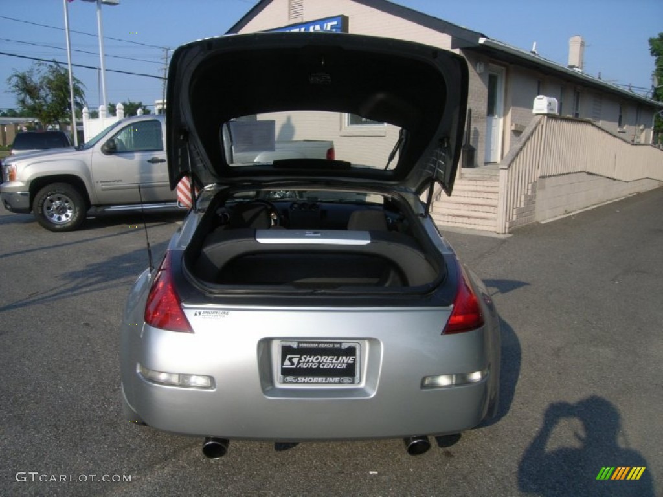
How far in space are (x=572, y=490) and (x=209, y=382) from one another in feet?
6.19

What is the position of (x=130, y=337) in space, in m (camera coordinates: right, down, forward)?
(-0.99, 0.44, 2.76)

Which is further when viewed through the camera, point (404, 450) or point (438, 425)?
point (404, 450)

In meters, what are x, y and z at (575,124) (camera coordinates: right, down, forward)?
(5.52, -2.81, 12.73)

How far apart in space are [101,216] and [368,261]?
935 cm

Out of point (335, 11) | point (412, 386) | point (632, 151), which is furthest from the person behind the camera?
point (632, 151)

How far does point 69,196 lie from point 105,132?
1.37 m

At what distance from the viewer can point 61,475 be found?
2.86m

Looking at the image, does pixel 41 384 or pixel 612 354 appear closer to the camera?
pixel 41 384

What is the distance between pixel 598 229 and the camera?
436 inches

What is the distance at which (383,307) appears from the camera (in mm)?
2561

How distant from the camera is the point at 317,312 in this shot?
2.52 m

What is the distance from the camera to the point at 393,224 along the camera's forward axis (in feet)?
13.3

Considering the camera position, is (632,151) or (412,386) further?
(632,151)

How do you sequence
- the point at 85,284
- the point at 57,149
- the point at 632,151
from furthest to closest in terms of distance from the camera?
the point at 632,151
the point at 57,149
the point at 85,284

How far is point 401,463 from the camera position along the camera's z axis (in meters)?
3.00

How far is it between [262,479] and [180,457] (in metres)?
0.49

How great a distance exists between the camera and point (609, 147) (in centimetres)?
1506

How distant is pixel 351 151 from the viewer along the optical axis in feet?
14.9

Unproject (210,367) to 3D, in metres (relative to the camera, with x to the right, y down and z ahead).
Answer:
(-0.53, 0.52, 2.46)

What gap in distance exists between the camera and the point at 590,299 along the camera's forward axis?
6344 mm

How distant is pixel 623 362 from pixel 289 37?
11.9 feet

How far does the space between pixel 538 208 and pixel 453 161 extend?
8.46 meters
